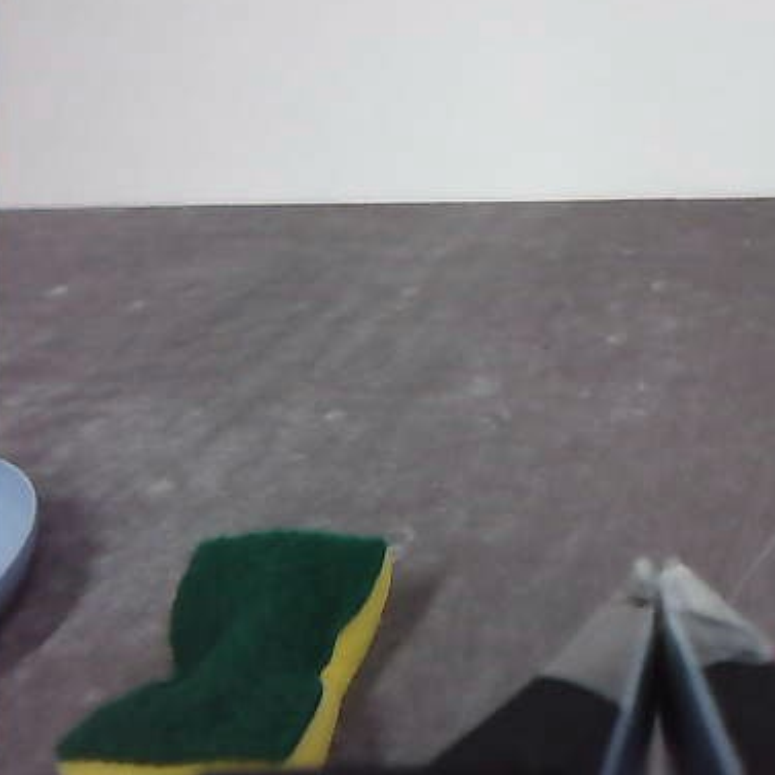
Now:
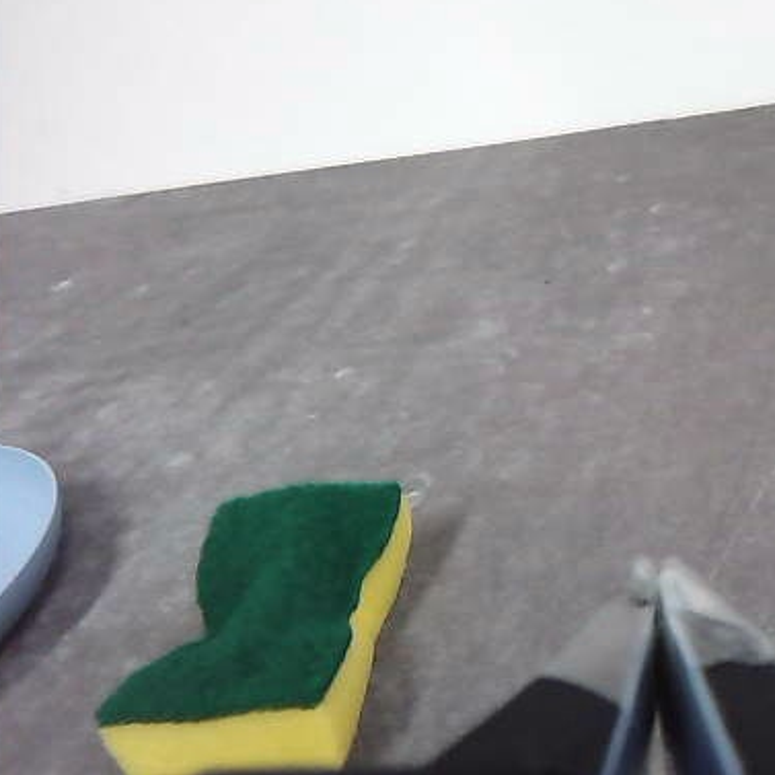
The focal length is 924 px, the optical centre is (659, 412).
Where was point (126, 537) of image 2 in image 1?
[98, 561]
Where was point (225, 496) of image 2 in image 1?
[205, 531]
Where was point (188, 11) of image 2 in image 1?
[219, 40]
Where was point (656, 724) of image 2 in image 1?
on the gripper
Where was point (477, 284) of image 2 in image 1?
[476, 341]
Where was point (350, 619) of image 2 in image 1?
[321, 675]
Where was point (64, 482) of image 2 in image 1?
[42, 497]
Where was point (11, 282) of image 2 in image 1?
[4, 283]
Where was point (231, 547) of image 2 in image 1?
[210, 587]
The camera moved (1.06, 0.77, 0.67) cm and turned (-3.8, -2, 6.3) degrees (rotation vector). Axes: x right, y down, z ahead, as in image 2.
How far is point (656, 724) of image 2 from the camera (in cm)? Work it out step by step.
Match in image 1: it moves with the camera, so can't triangulate
Depth by eye ≈ 12.0 cm
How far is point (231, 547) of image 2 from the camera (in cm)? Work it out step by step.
Match in image 1: (210, 587)
Lens distortion: small
Corrected for the turn = (210, 587) rotated by (3.8, 2, -6.3) degrees = (272, 567)
Parallax in x = 272 − 231 = 41 px
Pixels from centre = 272 − 659 = -387 px
Depth = (focal length × move right − pixels from centre × move ahead) ÷ parallax = (924 × 1.06 − (-387) × 0.67) ÷ 41 = (979.44 − (-259.29)) ÷ 41 = 1238.73 ÷ 41 = 30.2 cm
